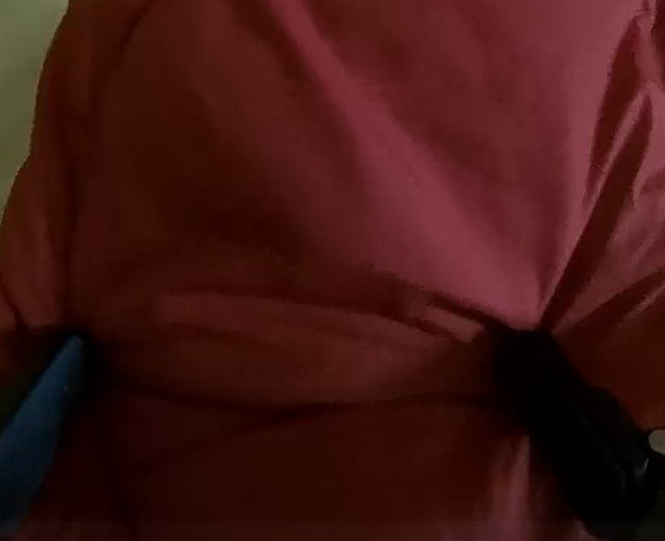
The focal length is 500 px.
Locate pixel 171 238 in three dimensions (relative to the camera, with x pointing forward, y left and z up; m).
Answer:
(0.090, 0.030, 0.006)

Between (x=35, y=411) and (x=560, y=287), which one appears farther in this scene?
(x=560, y=287)

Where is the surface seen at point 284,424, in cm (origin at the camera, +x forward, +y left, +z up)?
(9.5, 0.9, -3.0)

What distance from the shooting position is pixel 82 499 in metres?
0.086

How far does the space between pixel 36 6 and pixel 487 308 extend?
22.3cm

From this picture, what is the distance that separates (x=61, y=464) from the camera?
0.088m

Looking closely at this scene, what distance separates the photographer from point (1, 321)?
9.2cm

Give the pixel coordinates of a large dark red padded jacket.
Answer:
(364,149)

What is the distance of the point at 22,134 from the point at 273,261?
0.142 metres

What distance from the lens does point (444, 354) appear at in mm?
96

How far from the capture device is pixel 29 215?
0.093 m

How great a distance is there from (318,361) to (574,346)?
0.061 m

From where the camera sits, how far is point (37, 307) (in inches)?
3.73

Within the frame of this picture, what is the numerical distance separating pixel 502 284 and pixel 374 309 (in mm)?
28

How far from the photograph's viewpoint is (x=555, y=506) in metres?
0.086

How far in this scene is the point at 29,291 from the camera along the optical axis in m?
0.094

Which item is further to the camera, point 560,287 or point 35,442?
point 560,287
